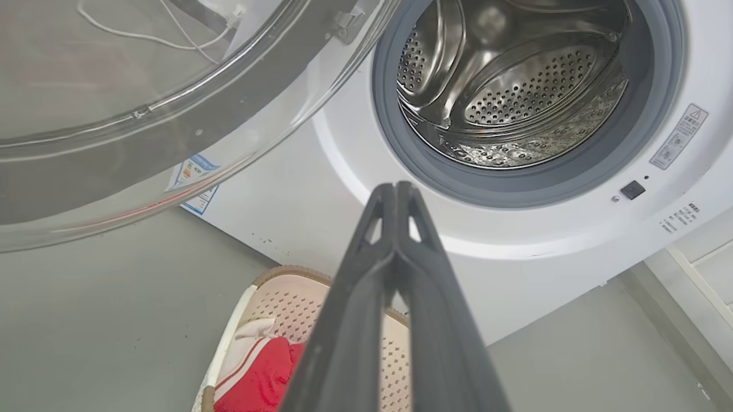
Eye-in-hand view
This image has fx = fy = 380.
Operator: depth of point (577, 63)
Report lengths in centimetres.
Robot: Looks like 68.5 centimetres.
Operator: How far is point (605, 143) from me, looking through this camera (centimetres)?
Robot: I'd estimate 44.2 centimetres.
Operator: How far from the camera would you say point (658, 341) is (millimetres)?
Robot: Around 1388 millimetres.
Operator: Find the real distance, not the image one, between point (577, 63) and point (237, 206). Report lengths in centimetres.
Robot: Best guess: 67.0 centimetres.
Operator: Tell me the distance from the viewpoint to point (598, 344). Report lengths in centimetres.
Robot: About 114.4 centimetres.
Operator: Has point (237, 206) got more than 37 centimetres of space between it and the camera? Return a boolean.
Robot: true
